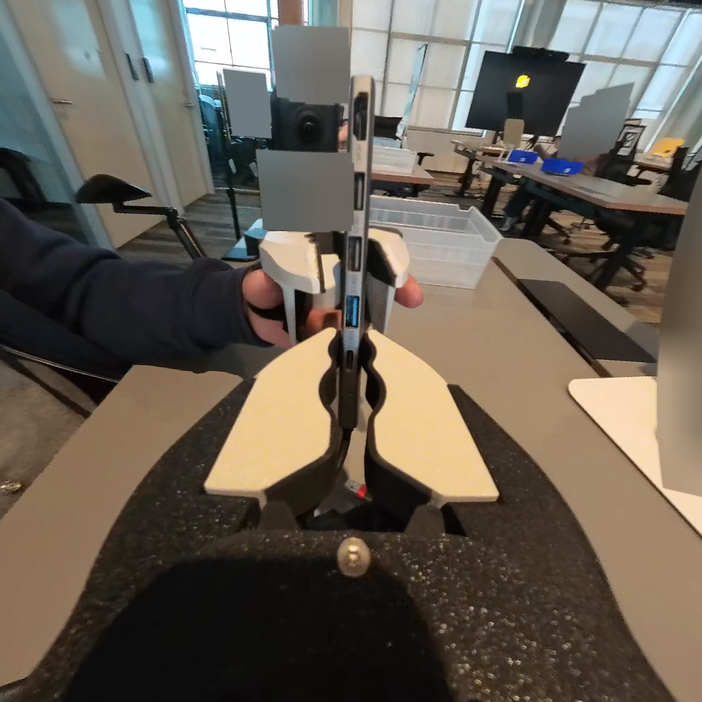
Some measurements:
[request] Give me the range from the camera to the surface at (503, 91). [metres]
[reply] 4.83
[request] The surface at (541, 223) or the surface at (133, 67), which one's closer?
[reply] surface at (133, 67)
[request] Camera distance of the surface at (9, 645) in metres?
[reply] 0.17
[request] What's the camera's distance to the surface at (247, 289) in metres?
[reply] 0.24
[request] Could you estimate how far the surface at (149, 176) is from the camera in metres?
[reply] 2.70
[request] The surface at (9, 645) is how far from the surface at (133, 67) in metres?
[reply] 3.58
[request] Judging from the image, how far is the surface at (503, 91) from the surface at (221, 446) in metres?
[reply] 6.88
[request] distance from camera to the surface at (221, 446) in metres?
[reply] 0.07
